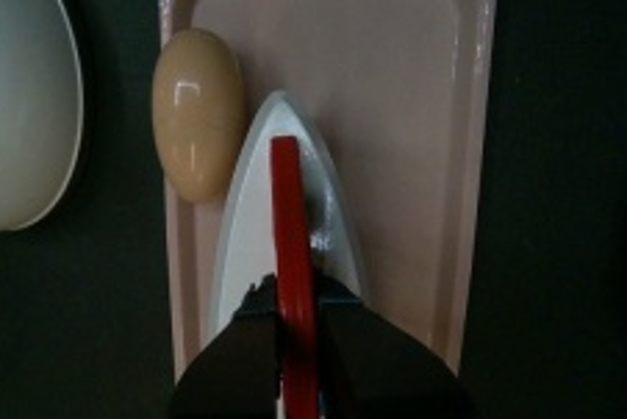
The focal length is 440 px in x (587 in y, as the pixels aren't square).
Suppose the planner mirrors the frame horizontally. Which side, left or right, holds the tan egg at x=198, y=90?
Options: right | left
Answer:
right
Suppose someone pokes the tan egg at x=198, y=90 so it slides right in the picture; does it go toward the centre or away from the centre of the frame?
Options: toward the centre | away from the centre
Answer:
toward the centre
